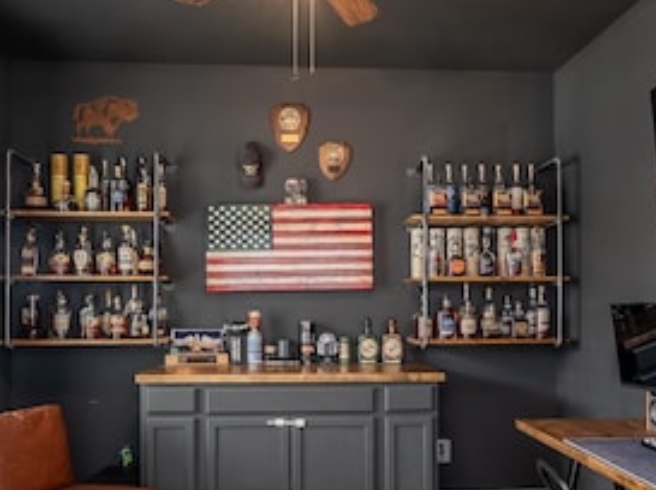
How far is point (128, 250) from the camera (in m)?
3.740
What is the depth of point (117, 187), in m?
3.736
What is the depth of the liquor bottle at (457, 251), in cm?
392.0
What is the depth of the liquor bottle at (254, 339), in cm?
380.1
